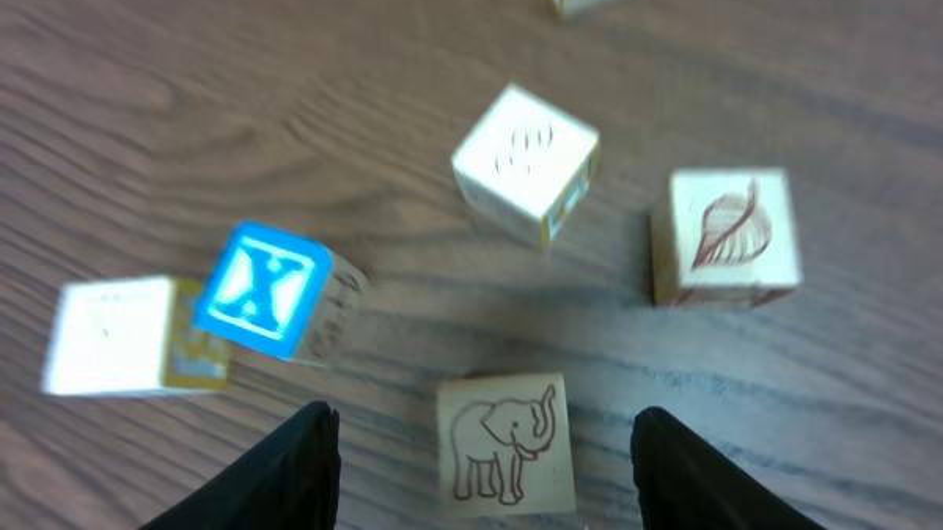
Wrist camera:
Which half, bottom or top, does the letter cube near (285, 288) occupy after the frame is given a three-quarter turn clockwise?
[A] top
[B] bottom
[B] bottom
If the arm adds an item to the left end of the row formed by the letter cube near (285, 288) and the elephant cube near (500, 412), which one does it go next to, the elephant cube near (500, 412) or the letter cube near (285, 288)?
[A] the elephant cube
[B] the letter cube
[B] the letter cube
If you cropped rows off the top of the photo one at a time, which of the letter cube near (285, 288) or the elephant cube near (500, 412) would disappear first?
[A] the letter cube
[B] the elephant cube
[A] the letter cube
